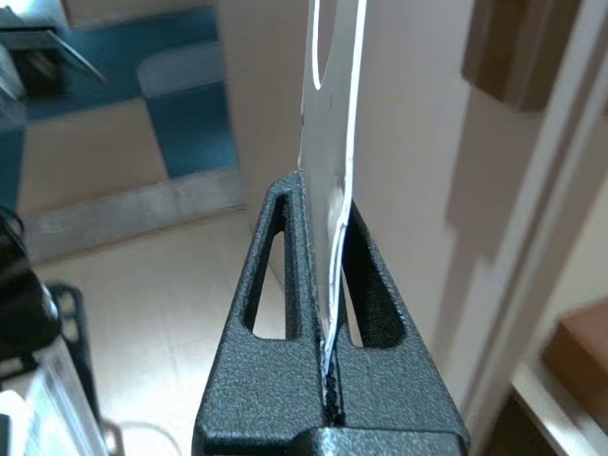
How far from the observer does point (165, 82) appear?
193.5cm

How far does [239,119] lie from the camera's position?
120.0cm

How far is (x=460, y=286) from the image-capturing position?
53.2 centimetres

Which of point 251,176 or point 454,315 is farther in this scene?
point 251,176

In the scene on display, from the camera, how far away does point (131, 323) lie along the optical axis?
126.4 centimetres

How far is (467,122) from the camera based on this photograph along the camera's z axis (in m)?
0.443

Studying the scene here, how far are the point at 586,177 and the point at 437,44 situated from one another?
16.7cm

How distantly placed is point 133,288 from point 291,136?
2.370 ft

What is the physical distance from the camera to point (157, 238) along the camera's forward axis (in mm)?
1482

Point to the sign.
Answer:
[333,169]

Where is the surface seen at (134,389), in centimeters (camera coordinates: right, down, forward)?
(-39.5, 37.6, 113.0)

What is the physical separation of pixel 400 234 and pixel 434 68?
0.221 m

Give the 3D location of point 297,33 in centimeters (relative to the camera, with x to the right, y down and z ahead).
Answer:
(-1.1, -28.6, 72.9)

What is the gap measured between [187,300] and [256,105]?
1.842 ft

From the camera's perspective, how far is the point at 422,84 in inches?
19.17

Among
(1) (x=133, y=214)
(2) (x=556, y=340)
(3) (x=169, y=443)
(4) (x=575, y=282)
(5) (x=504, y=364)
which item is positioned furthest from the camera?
(1) (x=133, y=214)

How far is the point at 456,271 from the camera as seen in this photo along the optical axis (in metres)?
0.534

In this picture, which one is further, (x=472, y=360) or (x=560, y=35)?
(x=472, y=360)
